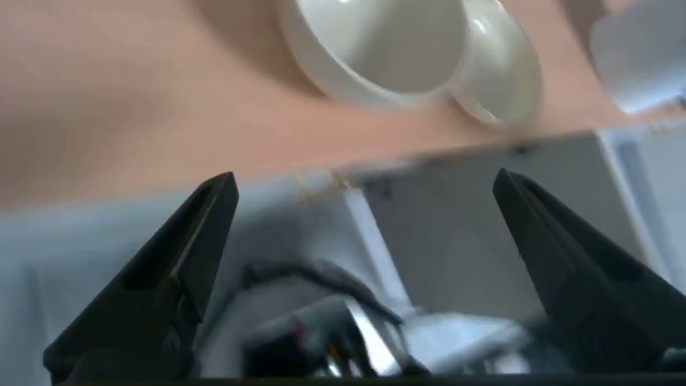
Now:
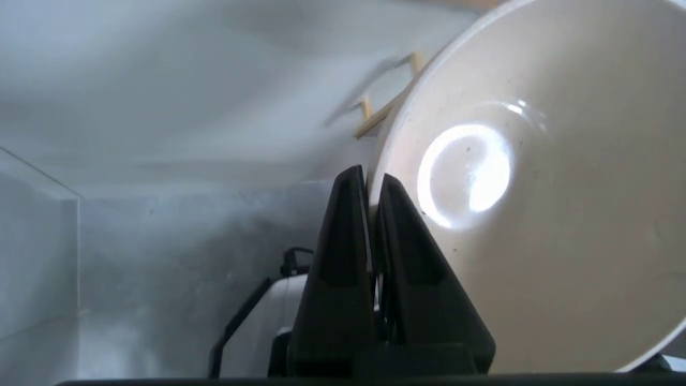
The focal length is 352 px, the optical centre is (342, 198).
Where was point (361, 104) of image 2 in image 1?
[300, 185]
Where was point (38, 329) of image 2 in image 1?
out of view
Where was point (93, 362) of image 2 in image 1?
out of view
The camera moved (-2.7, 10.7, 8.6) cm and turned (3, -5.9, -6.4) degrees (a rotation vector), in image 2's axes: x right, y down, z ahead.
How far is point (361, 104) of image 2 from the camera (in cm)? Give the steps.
Same point in image 1: (300, 185)
Lens distortion: small
With the camera's turn undone = (300, 185) rotated by (-3, 5.9, 6.4) degrees = (337, 201)
Disparity in y = 201 − 104 = 97 px
Pixels from centre = 201 − 198 = 3 px
Depth = (focal length × move down − pixels from centre × move ahead) / disparity = (352 × 10.7 − 3 × 8.6) / 97 = (3766.4 − 25.8) / 97 = 3740.6 / 97 = 38.6 cm
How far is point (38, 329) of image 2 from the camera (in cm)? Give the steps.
Same point in image 1: out of view, so can't triangulate
Depth ≈ 54.0 cm
